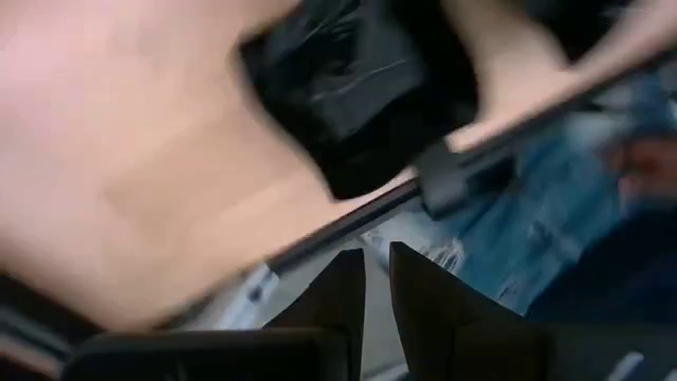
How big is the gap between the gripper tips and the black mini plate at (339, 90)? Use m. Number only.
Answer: 0.082
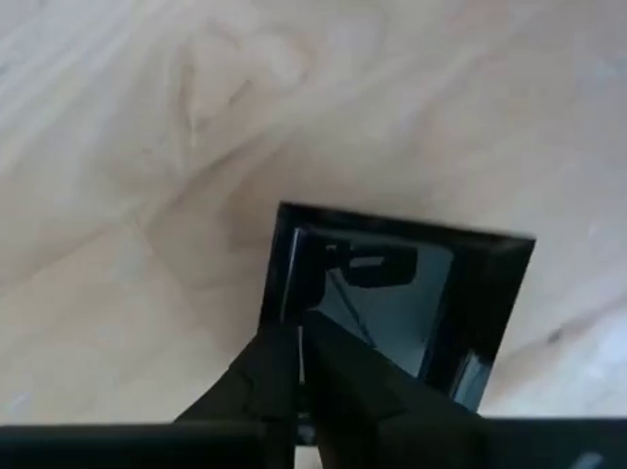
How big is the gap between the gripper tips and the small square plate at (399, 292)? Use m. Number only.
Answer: 0.031
